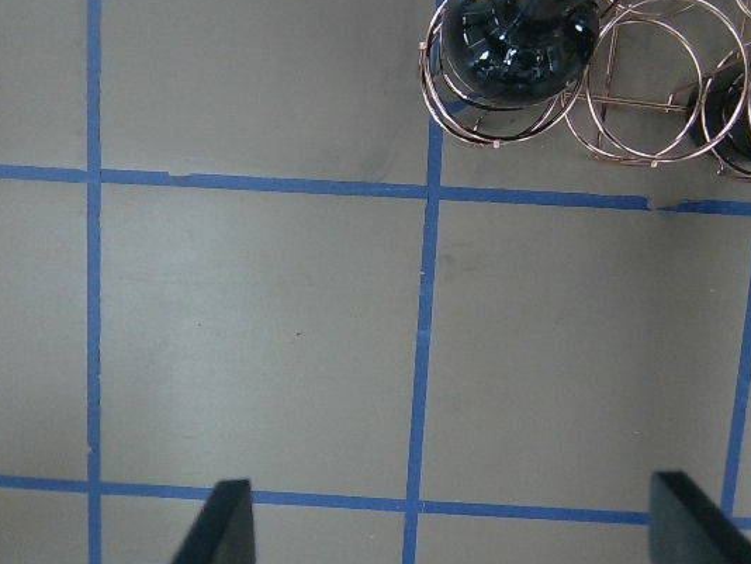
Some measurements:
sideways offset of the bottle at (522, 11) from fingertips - Right 4 cm
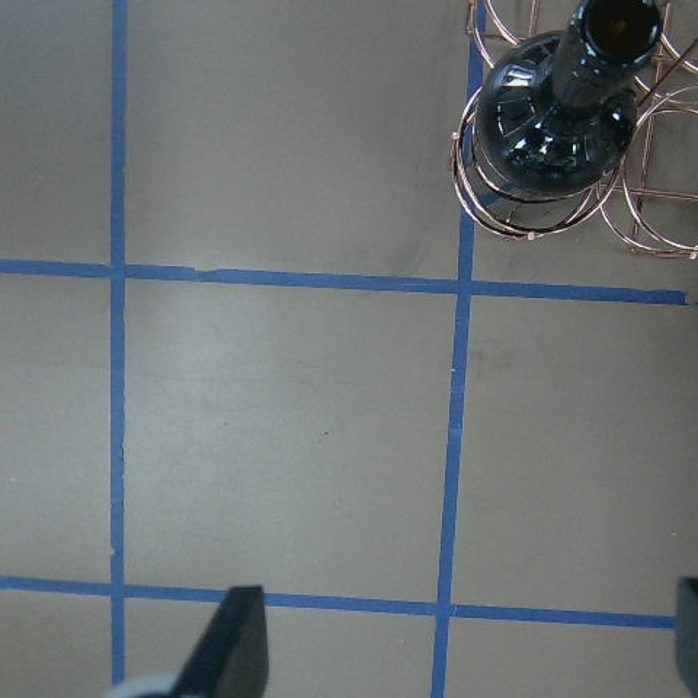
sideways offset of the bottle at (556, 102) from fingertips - Right 4 cm
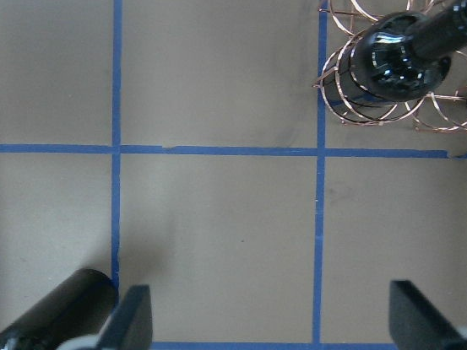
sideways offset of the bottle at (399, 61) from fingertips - Right 11 cm
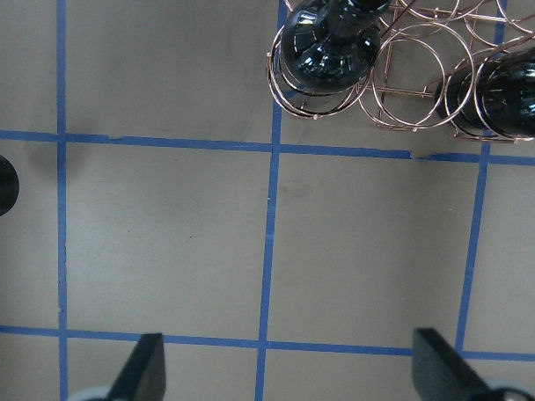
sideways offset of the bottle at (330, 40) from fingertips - Right 4 cm
